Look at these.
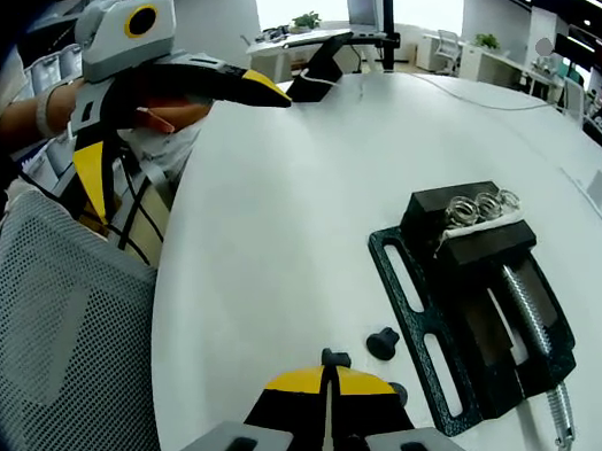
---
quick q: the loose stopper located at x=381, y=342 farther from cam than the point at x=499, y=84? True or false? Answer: False.
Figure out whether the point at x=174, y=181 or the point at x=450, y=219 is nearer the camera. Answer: Between the point at x=450, y=219 and the point at x=174, y=181, the one closer to the camera is the point at x=450, y=219.
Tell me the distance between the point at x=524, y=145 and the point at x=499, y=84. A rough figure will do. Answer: Going straight from the point at x=524, y=145 to the point at x=499, y=84 covers 372 centimeters.
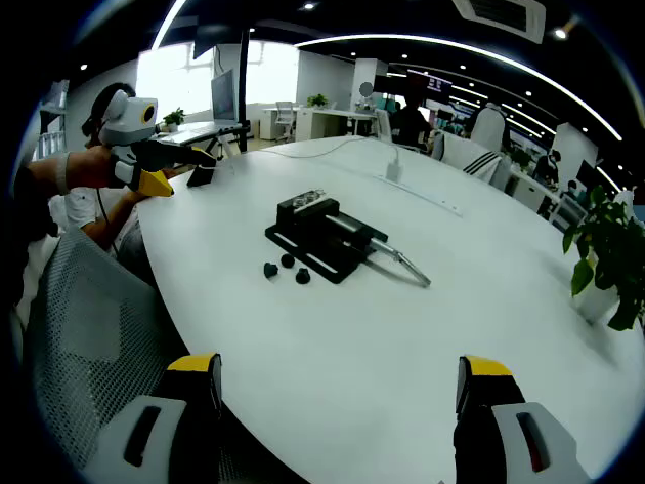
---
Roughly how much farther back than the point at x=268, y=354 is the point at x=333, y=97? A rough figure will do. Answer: The offset in depth of the point at x=333, y=97 relative to the point at x=268, y=354 is 429 centimeters.
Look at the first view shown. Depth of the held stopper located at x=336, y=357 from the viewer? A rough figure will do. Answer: Relative to the camera, the held stopper located at x=336, y=357 sits at a depth of 12 centimeters.
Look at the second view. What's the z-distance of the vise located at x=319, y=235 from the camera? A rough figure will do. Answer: The z-distance from the camera to the vise located at x=319, y=235 is 30 centimeters.
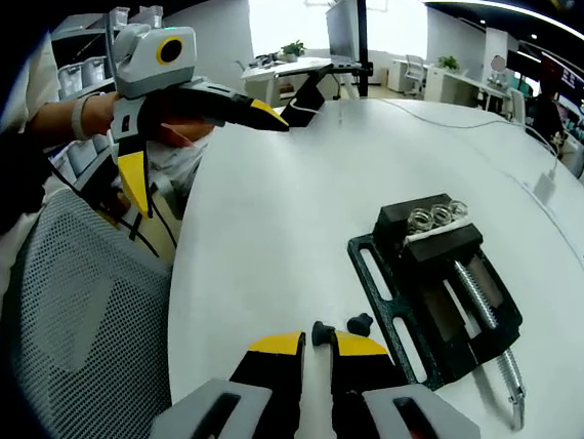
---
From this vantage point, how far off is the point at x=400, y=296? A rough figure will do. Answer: The point at x=400, y=296 sits 15 centimeters from the camera.
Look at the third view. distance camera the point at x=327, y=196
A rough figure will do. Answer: Along the camera's viewing axis, the point at x=327, y=196 is 26 centimeters out.
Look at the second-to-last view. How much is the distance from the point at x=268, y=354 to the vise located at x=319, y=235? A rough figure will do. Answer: Measured in 3D, the distance from the point at x=268, y=354 to the vise located at x=319, y=235 is 17 centimeters.
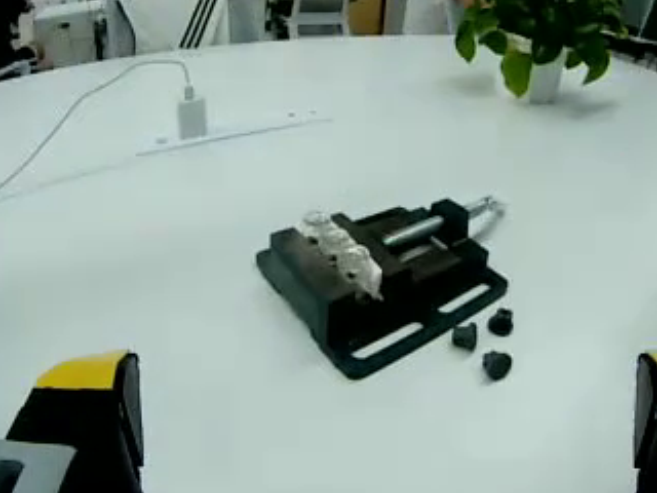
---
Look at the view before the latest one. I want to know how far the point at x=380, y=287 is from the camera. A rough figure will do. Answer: The point at x=380, y=287 is at a depth of 16 centimeters.
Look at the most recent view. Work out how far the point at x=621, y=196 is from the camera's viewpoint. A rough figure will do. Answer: The z-distance from the camera to the point at x=621, y=196 is 45 centimeters.
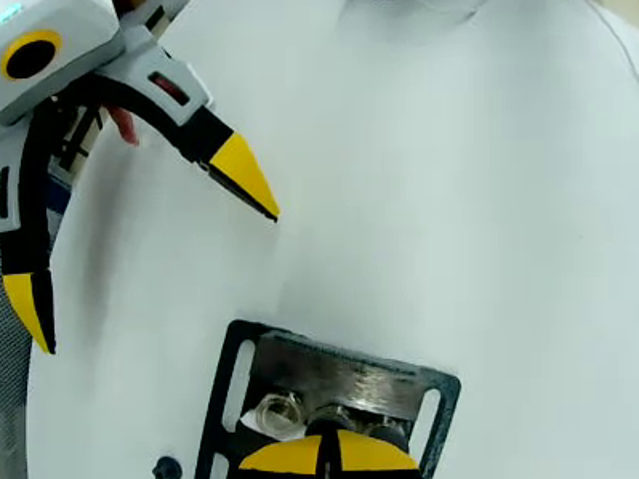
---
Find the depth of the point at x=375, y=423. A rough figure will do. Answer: The depth at the point at x=375, y=423 is 13 centimeters.
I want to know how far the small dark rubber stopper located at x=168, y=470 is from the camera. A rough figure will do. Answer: The depth of the small dark rubber stopper located at x=168, y=470 is 16 centimeters.
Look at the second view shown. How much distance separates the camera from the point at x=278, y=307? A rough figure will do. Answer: Along the camera's viewing axis, the point at x=278, y=307 is 23 centimeters out.
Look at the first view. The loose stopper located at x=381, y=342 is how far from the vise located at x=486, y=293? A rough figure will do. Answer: The segment joining the vise located at x=486, y=293 and the loose stopper located at x=381, y=342 has a length of 7 centimeters.
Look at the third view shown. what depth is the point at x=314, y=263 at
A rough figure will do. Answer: Relative to the camera, the point at x=314, y=263 sits at a depth of 19 centimeters.
